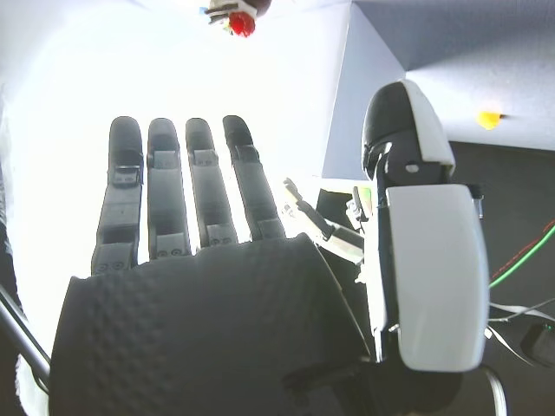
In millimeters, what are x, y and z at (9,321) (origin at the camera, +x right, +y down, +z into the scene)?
(-332, 121, 319)

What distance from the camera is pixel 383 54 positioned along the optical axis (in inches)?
12.56

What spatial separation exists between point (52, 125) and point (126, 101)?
89 mm

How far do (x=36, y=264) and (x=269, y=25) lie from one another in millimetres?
400

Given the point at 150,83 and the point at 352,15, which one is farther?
the point at 150,83

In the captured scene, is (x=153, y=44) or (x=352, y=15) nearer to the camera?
(x=352, y=15)

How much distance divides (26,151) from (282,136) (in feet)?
0.95

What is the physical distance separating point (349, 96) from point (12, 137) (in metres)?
0.37

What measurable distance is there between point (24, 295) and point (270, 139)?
35.6 centimetres

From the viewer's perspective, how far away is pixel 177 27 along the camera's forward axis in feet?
1.18

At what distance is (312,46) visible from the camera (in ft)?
0.91

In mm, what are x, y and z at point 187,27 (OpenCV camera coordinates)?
(-125, -267, 364)

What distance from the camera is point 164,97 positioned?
14.83 inches

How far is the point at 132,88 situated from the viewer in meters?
0.35

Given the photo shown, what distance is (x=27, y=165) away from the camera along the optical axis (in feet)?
0.98

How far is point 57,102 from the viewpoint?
30.6 centimetres

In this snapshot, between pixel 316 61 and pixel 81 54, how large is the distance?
0.897ft

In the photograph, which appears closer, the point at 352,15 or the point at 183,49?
the point at 352,15

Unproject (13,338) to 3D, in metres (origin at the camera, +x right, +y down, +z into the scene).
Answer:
(-0.323, 0.140, 0.314)

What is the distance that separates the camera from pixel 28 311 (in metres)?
0.32

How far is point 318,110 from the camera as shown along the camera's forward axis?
0.28m
